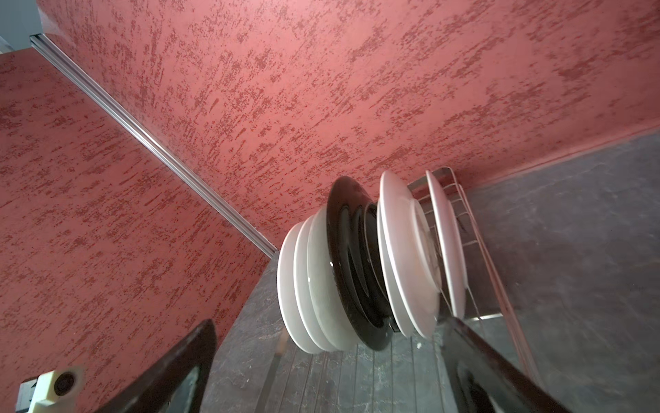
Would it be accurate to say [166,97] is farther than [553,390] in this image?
Yes

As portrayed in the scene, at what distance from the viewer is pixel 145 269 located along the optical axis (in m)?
0.70

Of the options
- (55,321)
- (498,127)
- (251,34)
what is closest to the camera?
(498,127)

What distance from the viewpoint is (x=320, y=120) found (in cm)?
51.0

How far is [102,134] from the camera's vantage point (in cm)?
72.4

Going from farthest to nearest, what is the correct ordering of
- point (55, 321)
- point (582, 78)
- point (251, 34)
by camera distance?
point (55, 321), point (251, 34), point (582, 78)

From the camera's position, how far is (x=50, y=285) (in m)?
0.57

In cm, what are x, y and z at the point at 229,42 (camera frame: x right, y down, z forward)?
(-19.5, -29.8, 46.7)

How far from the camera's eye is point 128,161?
75.0 centimetres

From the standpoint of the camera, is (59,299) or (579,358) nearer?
(579,358)

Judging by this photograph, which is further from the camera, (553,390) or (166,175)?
(166,175)

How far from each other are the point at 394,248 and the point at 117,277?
2.636ft

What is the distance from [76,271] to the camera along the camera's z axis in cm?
60.5

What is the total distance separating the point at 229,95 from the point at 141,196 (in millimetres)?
470

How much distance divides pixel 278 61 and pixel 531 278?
52.1 centimetres

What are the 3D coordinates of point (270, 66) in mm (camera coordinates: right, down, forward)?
(-112, -253, 468)

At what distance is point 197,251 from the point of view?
0.81 meters

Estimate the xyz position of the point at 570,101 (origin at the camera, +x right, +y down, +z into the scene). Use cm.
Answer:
(36.1, -13.8, 34.3)

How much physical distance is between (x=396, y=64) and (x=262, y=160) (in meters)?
0.42

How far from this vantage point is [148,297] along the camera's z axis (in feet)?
2.26

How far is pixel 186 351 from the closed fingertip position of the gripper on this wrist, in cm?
4.9

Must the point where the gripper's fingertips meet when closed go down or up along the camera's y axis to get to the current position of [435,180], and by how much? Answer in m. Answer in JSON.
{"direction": "up", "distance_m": 0.071}

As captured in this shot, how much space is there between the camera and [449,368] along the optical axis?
86 millimetres

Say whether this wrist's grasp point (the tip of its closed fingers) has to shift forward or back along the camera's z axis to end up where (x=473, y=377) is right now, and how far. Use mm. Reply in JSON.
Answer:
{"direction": "back", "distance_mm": 23}

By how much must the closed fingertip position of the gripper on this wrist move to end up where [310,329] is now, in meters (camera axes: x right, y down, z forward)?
(-0.018, 0.105, 0.204)

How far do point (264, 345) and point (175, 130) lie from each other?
644 millimetres

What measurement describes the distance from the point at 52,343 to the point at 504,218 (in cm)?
99.1
